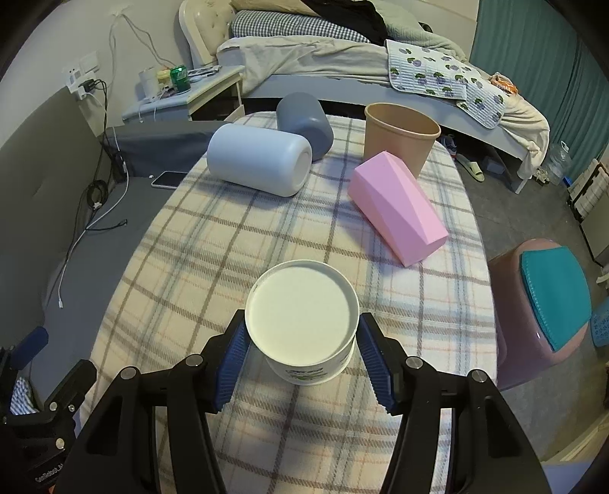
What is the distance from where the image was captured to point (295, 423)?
0.138 m

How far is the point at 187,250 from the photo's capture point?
21.7 cm

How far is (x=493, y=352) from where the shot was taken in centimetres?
15.4

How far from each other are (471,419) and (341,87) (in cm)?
122.6

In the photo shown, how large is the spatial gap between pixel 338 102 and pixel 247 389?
1.343 m

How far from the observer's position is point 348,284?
0.360 ft

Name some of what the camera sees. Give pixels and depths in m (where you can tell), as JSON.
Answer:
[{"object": "dark grey cylinder", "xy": [305, 124], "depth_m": 0.245}, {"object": "pale blue cylinder", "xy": [259, 165], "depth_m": 0.216}, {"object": "stool", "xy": [548, 300]}, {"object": "upright tan cup", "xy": [400, 135], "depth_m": 0.195}, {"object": "plaid blanket", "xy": [213, 243], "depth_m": 0.222}, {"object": "pink faceted cup", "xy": [398, 211], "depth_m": 0.181}]

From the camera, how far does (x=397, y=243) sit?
0.620ft

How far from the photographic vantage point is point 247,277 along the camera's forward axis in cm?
20.2

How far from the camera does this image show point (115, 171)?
0.566m

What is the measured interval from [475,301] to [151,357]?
1.008 ft

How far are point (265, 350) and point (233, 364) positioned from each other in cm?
1.7

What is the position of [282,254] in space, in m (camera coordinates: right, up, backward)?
(-0.020, 0.001, -0.215)

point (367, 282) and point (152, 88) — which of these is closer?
point (367, 282)

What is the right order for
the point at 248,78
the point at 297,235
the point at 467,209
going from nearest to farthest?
the point at 297,235 < the point at 467,209 < the point at 248,78

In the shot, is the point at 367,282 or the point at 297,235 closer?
the point at 367,282

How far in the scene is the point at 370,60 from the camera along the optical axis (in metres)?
0.785

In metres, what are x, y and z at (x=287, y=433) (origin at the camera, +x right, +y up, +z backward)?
(-0.012, -0.129, -0.133)
